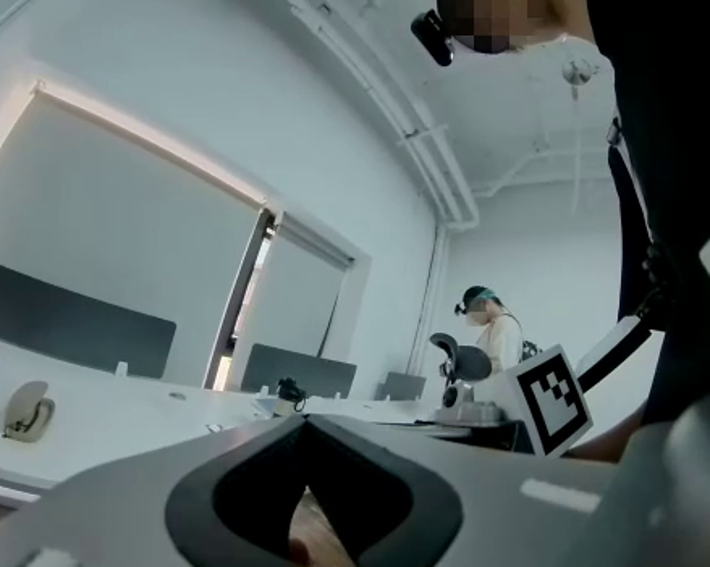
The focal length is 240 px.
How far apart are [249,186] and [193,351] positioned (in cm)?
91.6

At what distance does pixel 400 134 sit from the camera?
1874 mm

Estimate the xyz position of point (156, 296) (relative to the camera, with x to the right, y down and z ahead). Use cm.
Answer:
(-87.0, 4.7, 85.7)

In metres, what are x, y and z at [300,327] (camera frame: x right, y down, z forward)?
(-0.365, 0.294, 1.589)

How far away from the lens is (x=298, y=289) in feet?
5.143

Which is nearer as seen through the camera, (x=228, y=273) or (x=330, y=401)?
(x=228, y=273)

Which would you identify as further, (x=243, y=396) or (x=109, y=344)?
(x=243, y=396)

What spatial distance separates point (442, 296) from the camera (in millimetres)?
2914

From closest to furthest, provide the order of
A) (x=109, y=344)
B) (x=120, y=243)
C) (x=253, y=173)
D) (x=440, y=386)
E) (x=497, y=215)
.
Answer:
(x=109, y=344) < (x=120, y=243) < (x=253, y=173) < (x=440, y=386) < (x=497, y=215)

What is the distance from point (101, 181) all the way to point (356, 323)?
65.73 inches

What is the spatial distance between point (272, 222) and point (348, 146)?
80.4cm

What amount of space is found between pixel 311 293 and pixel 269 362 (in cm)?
67.1

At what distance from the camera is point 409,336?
2.446 m

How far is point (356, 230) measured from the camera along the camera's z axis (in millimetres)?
1717

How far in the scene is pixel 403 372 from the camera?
2.382m

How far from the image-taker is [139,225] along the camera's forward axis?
0.790 meters

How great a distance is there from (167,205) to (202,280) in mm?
393

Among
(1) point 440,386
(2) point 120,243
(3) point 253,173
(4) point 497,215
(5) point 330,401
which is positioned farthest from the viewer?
(4) point 497,215

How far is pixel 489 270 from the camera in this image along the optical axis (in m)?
2.724

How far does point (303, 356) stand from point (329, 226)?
0.807 metres

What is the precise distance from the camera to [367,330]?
1839 mm

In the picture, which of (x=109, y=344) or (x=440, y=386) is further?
(x=440, y=386)

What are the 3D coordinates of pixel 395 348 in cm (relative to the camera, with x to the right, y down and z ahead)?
(37.9, 58.6, 220.8)
